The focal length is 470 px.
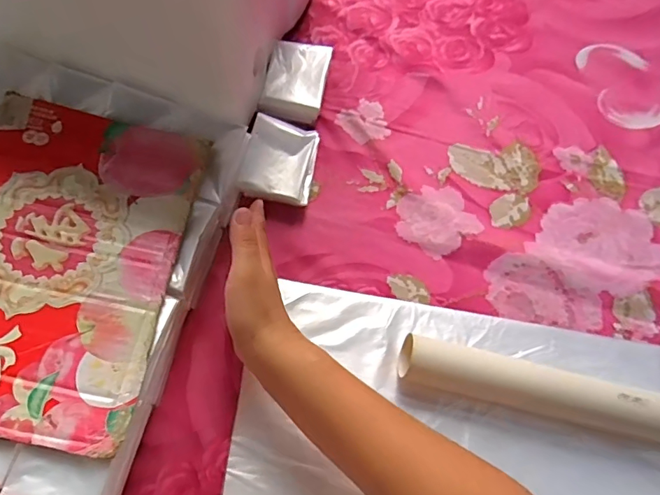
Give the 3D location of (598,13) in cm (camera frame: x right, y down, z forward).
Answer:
(32.7, -28.6, 66.9)

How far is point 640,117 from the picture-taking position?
596 millimetres

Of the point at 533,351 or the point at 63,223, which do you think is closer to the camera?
the point at 63,223

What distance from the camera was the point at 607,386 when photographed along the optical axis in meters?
0.406

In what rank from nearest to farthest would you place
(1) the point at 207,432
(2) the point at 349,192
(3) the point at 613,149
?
(1) the point at 207,432
(2) the point at 349,192
(3) the point at 613,149

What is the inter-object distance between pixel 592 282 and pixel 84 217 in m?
0.470

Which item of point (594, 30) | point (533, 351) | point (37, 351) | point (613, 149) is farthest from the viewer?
point (594, 30)

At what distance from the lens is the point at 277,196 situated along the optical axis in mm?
465

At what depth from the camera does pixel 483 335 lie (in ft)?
1.456

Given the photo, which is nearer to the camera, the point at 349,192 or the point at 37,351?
the point at 37,351

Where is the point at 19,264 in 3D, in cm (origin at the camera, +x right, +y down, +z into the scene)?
(-24.4, 1.3, 34.6)

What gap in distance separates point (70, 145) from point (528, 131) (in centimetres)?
47.6

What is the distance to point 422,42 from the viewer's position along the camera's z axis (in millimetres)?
612

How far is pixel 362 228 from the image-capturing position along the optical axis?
483mm

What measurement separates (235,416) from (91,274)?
163mm

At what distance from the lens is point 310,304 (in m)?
0.431

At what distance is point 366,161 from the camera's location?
20.48 inches

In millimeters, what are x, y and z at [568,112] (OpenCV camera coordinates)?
(264, -148, 590)

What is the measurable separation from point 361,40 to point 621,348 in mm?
429

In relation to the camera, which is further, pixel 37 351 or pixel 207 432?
pixel 207 432

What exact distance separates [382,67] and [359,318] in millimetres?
311

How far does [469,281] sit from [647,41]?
420mm

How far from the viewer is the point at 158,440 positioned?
359 mm
